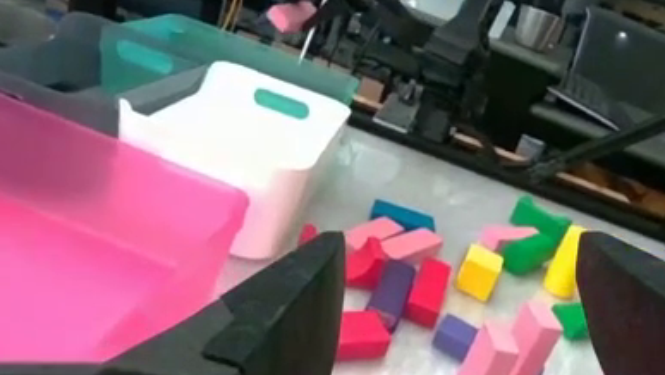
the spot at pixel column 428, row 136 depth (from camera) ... 74.4 centimeters
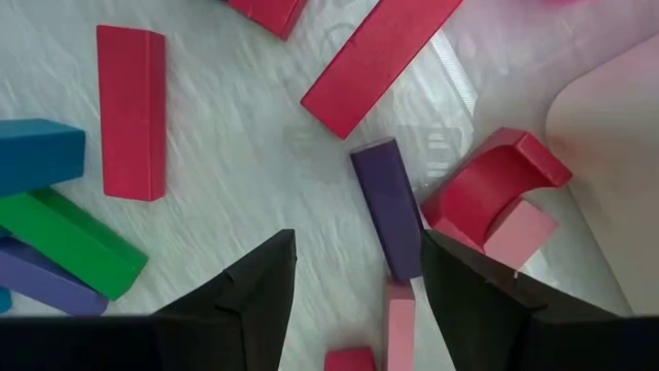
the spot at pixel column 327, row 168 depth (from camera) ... 18.7 centimeters
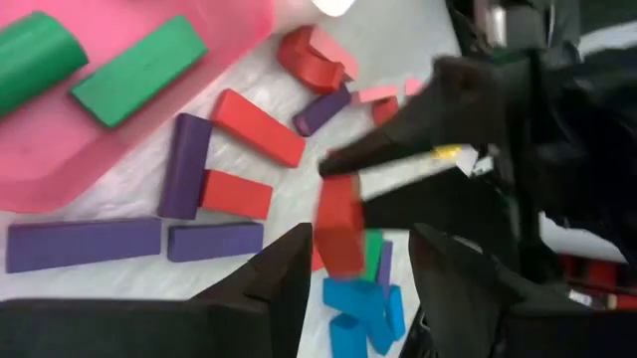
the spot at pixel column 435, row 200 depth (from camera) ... 15.6 centimeters
